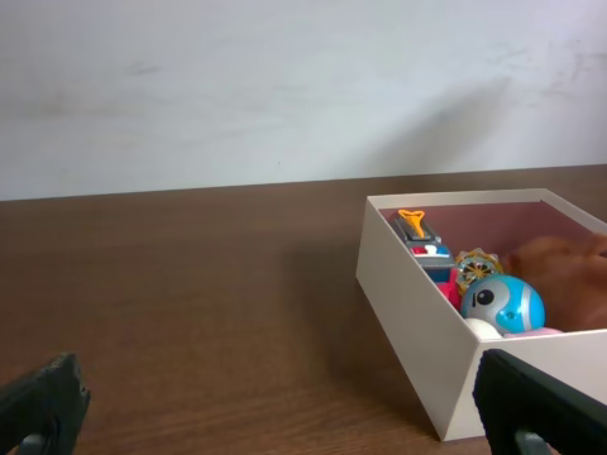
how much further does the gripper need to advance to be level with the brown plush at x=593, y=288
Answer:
The brown plush at x=593, y=288: 18 centimetres.
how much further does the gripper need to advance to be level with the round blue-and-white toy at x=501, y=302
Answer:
The round blue-and-white toy at x=501, y=302: 17 centimetres.
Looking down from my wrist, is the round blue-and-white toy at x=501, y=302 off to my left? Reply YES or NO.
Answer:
NO.
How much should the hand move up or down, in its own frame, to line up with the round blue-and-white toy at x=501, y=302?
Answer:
Move the gripper 11 centimetres down.
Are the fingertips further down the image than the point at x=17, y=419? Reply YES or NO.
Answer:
NO.
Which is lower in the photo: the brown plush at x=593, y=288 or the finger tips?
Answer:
The finger tips are lower in the photo.
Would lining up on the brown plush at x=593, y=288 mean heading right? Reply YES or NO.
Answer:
YES.
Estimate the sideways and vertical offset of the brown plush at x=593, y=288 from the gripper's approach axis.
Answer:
You'd move 23 centimetres right and 10 centimetres down.
